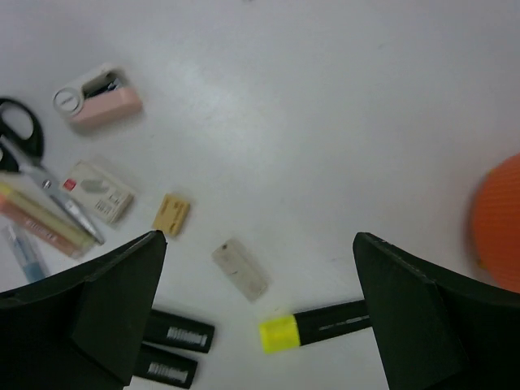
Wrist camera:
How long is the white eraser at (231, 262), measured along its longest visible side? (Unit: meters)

My estimate is 0.053 meters.

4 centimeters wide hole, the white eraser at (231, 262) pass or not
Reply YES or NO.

YES

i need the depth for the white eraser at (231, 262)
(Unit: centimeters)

27.8 centimeters, roughly.

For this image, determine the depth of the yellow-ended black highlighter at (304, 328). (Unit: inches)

Around 10.7 inches.

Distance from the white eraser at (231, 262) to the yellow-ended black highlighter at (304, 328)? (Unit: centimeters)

Looks like 8.4 centimeters.

